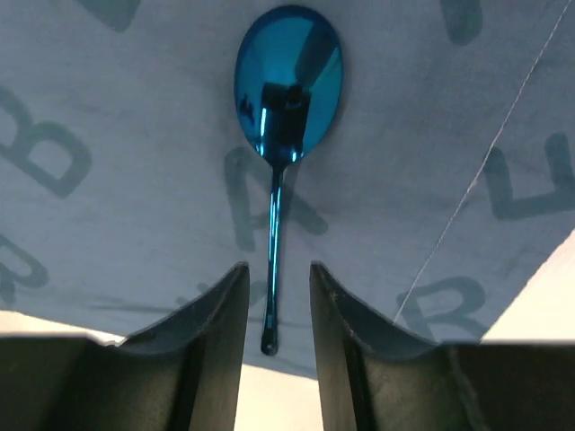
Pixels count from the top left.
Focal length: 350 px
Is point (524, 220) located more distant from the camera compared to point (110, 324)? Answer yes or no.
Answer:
no
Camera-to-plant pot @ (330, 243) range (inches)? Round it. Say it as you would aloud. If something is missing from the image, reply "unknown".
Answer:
unknown
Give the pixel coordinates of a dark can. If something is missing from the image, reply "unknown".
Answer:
unknown
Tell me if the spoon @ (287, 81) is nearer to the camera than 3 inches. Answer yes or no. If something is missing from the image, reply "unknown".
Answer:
no
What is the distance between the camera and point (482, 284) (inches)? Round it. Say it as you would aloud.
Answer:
seven inches
